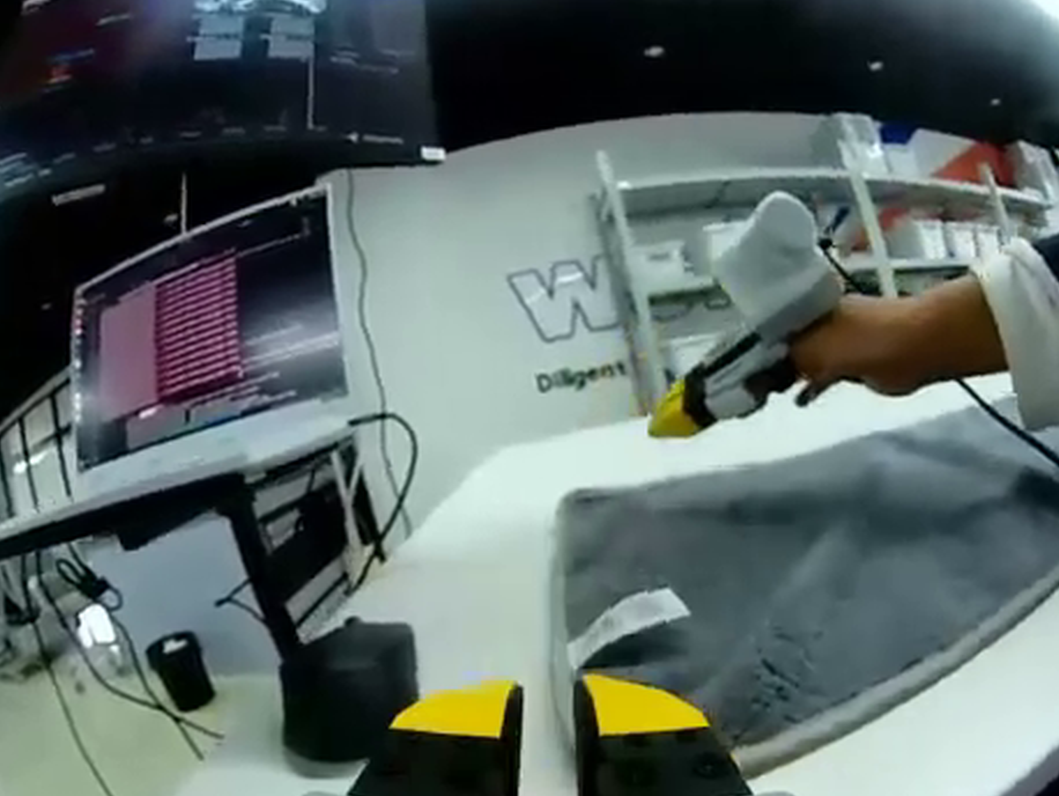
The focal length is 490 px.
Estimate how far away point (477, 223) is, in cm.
275.0
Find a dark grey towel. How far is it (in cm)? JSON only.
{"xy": [842, 572], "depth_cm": 20.0}
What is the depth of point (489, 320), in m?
2.822
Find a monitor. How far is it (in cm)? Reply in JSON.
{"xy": [209, 329], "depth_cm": 37.8}
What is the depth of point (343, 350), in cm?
39.7
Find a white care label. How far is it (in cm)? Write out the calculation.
Position in the image: (641, 612)
Endpoints: (569, 650), (677, 596)
Apparent size = sqrt((677 - 569)^2 + (650 - 596)^2) = 121 px
True size: about 5.2 cm
Distance from the camera = focal length * true size / apparent size = 490 * 5.2 / 121 = 21.1 cm
